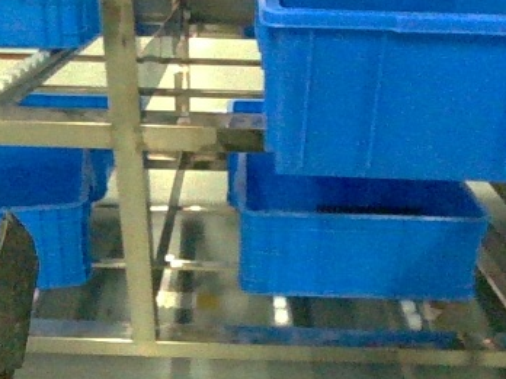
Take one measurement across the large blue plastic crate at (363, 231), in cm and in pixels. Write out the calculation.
True size ≈ 41.0 cm
Edges: (240, 222), (480, 240)
Size in pixels = √((480 − 240)² + (240 − 222)²) = 241 px
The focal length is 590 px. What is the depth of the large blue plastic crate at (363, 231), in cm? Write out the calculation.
Depth = focal length × true size / size in pixels = 590 × 41.0 / 241 = 100.4 cm
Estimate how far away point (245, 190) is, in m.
1.055
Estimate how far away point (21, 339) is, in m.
0.094
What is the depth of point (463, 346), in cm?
96.8
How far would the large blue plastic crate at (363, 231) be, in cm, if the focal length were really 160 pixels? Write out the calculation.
Depth = focal length × true size / size in pixels = 160 × 41.0 / 241 = 27.2 cm
